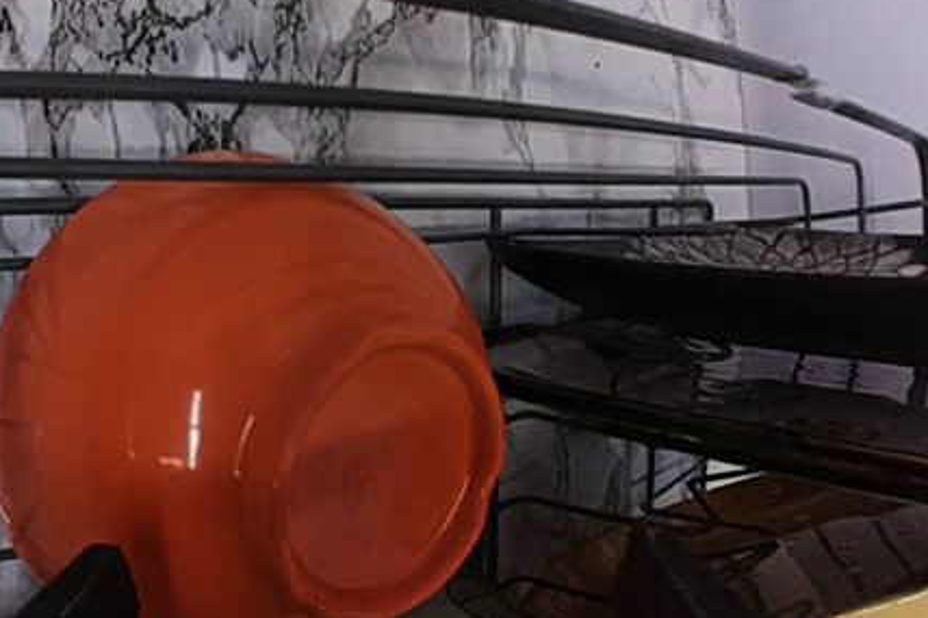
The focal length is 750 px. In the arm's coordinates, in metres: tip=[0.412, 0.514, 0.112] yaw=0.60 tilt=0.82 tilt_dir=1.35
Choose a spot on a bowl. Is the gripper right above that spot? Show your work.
Bowl: at (228, 417)
Going straight down, the gripper lands at: (292, 534)
Error right in the picture ≈ -0.008 m
Error up in the picture ≈ 0.020 m
Picture right, in the arm's axes = (cos(yaw), sin(yaw)) = (cos(0.60), sin(0.60)) = (0.825, 0.565)
Picture up, in the arm's axes = (-sin(yaw), cos(yaw)) = (-0.565, 0.825)
Move = error right × picture right + error up × picture up = -0.008 × (0.825, 0.565) + 0.020 × (-0.565, 0.825) = (-0.018, 0.012) m
New position = tip + move = (0.412, 0.514) + (-0.018, 0.012) = (0.394, 0.526) m
Distance to move = √((-0.018)² + 0.012²) = 0.022 m
Lined up (within 0.02 m)? 0.022 ≥ 0.02, so no
